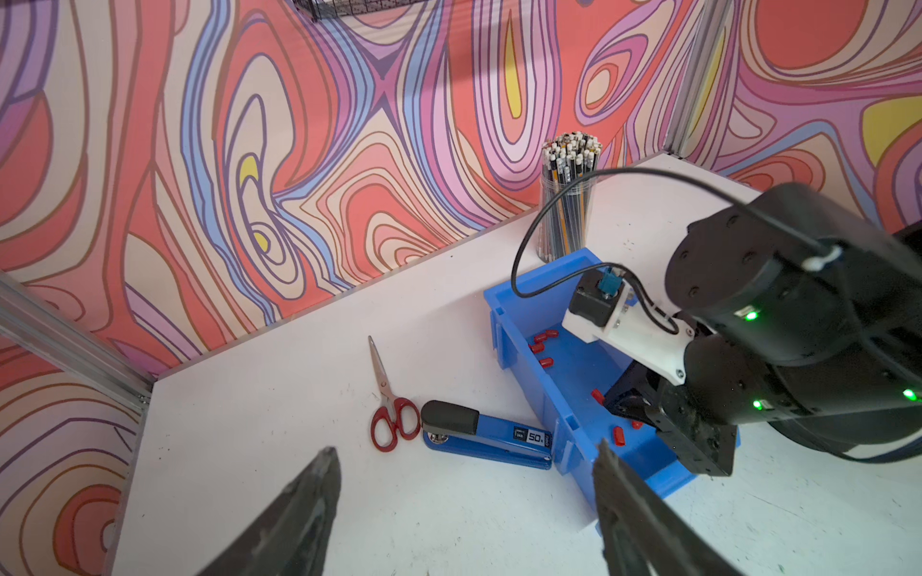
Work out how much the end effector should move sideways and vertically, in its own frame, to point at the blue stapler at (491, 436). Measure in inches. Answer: right by 1.2 inches; down by 8.0 inches
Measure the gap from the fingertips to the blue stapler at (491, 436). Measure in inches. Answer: 10.7 inches
